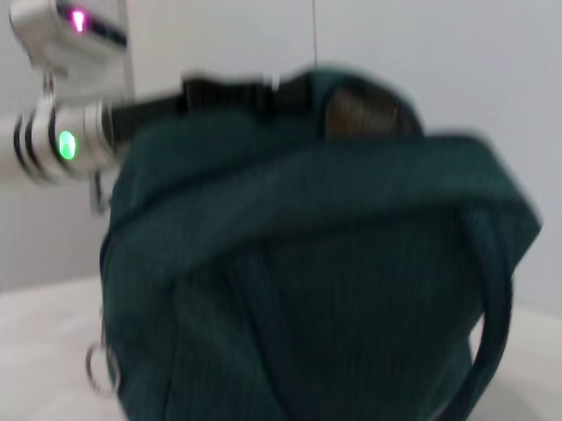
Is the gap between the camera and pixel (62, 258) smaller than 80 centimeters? no
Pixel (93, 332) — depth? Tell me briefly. Close to 58.5 centimeters.
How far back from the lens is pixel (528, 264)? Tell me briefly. The camera is 53.6 centimeters from pixel (528, 264).
